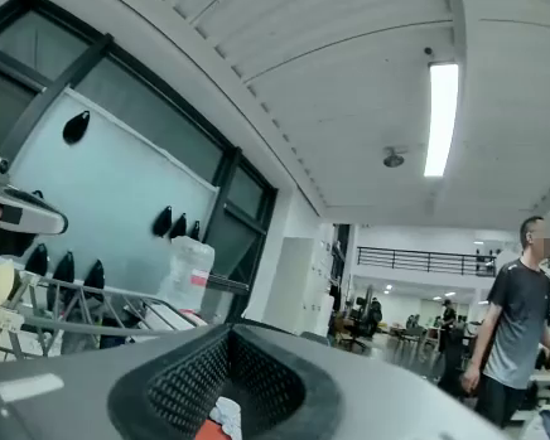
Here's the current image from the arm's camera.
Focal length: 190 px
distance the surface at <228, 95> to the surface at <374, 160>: 1.8 m
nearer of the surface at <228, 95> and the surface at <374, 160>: The surface at <228, 95>
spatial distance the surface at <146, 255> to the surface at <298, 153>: 2.1 m
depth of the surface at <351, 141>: 2.1 m
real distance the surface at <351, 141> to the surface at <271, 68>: 1.2 m
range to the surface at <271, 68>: 1.5 m
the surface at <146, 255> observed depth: 1.3 m
